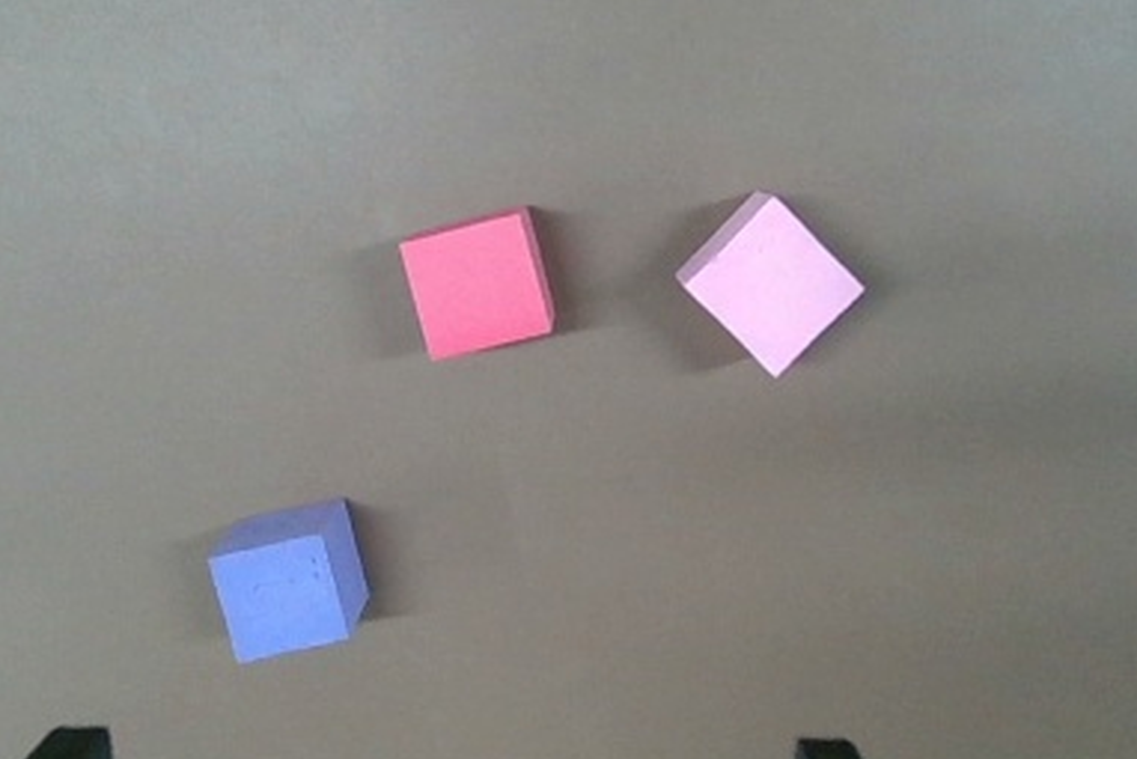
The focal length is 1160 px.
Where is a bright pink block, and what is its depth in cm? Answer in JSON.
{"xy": [480, 290], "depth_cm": 55.6}
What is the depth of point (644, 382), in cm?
62.3
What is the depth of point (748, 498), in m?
0.632
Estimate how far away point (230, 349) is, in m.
0.629
